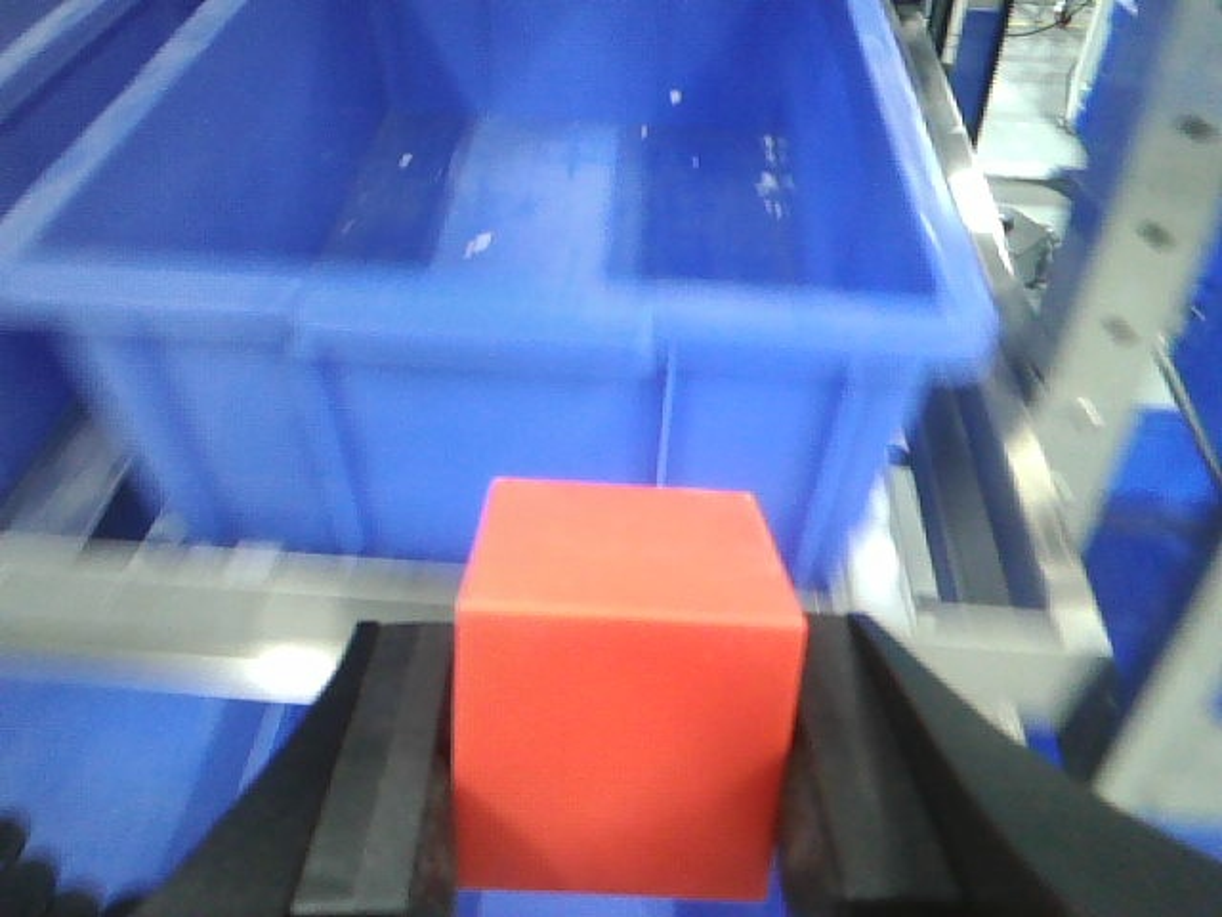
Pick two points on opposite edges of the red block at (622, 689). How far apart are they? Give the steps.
Actual size ~ 3.4 cm
Opposite edges: (455, 682), (795, 697)
Size in pixels = sqrt((795 - 455)**2 + (697 - 682)**2) = 340 px
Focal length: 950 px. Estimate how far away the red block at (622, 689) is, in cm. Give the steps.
Depth = focal length * actual size / size in pixels = 950 * 3.4 / 340 = 9.5 cm
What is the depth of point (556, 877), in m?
0.10
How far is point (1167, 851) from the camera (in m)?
0.07
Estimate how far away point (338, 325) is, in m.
0.34
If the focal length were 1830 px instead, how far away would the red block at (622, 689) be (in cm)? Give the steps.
Depth = focal length * actual size / size in pixels = 1830 * 3.4 / 340 = 18.3 cm
